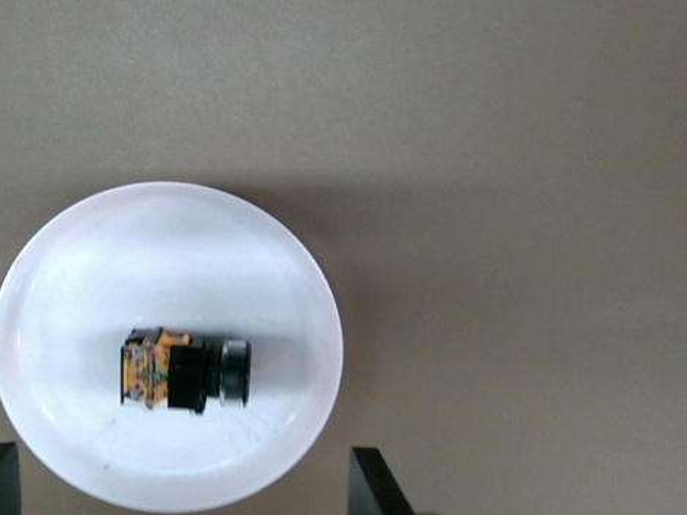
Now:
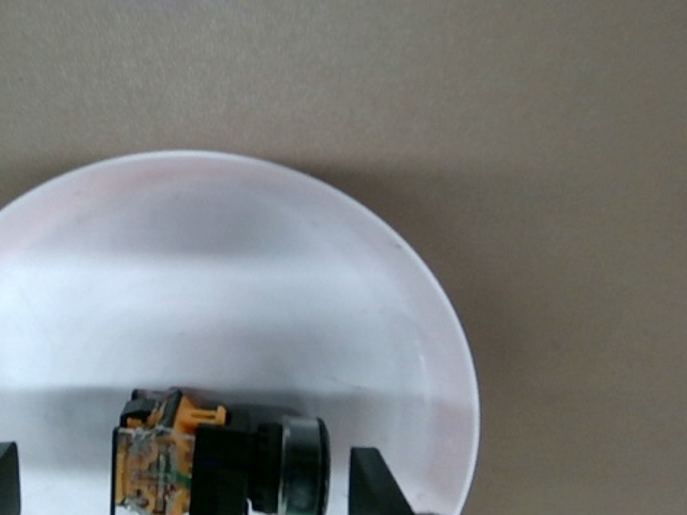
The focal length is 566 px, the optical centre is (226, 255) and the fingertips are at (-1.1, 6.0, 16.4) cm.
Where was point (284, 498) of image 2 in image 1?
[223, 386]
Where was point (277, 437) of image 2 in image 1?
[219, 351]
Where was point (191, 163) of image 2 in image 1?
[163, 188]
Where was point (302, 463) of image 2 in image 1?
[233, 366]
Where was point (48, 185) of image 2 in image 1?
[76, 205]
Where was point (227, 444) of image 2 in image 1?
[189, 356]
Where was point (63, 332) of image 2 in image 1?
[88, 293]
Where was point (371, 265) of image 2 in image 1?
[278, 249]
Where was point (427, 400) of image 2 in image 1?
[312, 329]
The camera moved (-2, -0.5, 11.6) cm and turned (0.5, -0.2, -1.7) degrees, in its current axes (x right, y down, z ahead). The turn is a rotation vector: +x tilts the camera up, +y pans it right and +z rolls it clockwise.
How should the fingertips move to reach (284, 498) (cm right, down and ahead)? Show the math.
Match in image 1: (223, 386)
Lens distortion: small
Corrected for the turn = (223, 386) rotated by (-0.5, 0.2, 1.7) degrees = (221, 391)
Shift in y = 391 - 498 = -107 px
Pixels from centre = 391 - 255 = 136 px
Depth = (focal length * move down - pixels from centre * move ahead) / shift = (566 * (-0.5) - 136 * 11.6) / (-107) = (-283 - 1577.6) / (-107) = -1860.6 / (-107) = 17.4 cm
Right of the camera = (x - centre x) * depth / focal length = (284 - 226) * 17.4 / 566 = 1.8 cm
Down from the camera = (y - centre y) * depth / focal length = (498 - 255) * 17.4 / 566 = 7.5 cm
From the fingertips = (right, down, depth) - fingertips = (1.8, 7.5, 17.4) - (-1.1, 6.0, 16.4) = (2.9, 1.5, 1.0) cm
Would closing now pinch that exact spot? maybe
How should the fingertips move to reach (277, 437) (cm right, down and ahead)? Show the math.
Match in image 1: (219, 351)
Lens distortion: small
Corrected for the turn = (219, 351) rotated by (-0.5, 0.2, 1.7) degrees = (218, 356)
Shift in y = 356 - 437 = -81 px
Pixels from centre = 356 - 255 = 101 px
Depth = (focal length * move down - pixels from centre * move ahead) / shift = (566 * (-0.5) - 101 * 11.6) / (-81) = (-283 - 1171.6) / (-81) = -1454.6 / (-81) = 18.0 cm
Right of the camera = (x - centre x) * depth / focal length = (277 - 226) * 18.0 / 566 = 1.6 cm
Down from the camera = (y - centre y) * depth / focal length = (437 - 255) * 18.0 / 566 = 5.8 cm
From the fingertips = (right, down, depth) - fingertips = (1.6, 5.8, 18.0) - (-1.1, 6.0, 16.4) = (2.7, -0.2, 1.6) cm
Would closing now pinch that exact spot? no
